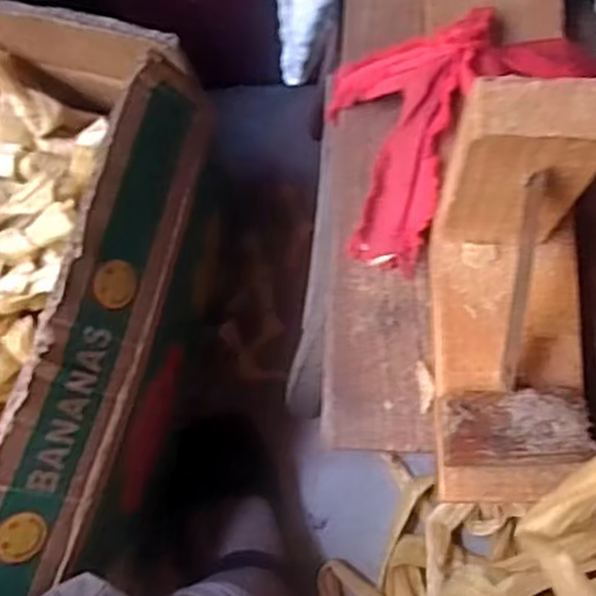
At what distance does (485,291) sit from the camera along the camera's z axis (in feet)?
1.013

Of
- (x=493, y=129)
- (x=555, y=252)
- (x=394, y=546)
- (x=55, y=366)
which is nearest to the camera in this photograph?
(x=493, y=129)

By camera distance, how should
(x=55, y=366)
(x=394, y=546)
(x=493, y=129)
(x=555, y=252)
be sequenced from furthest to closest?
(x=394, y=546) > (x=55, y=366) > (x=555, y=252) > (x=493, y=129)

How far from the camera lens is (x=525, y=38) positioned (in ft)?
1.076

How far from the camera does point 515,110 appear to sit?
0.218m

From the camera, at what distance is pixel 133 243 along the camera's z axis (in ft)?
1.523

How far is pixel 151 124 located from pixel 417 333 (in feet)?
0.736

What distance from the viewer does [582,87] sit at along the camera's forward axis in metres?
0.218

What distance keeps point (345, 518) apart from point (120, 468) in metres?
0.229

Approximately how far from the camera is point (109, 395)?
46.5cm

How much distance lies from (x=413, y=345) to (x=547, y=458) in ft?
0.247

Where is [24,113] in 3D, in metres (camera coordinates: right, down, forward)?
(-0.173, -0.117, 0.508)

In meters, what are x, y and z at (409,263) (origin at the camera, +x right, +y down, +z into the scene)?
(0.049, -0.015, 0.329)

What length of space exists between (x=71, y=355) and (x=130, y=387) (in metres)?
0.048

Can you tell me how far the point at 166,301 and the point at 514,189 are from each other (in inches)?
11.64

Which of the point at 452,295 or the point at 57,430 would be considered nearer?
the point at 452,295

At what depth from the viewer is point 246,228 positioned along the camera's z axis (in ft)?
2.307

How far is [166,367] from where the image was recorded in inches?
20.76

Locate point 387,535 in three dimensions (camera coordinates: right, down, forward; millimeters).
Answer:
(75, 199, 626)

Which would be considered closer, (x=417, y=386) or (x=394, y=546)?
(x=417, y=386)

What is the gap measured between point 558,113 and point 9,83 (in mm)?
391

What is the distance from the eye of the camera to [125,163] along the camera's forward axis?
45.2cm

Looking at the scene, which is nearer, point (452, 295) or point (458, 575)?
point (452, 295)
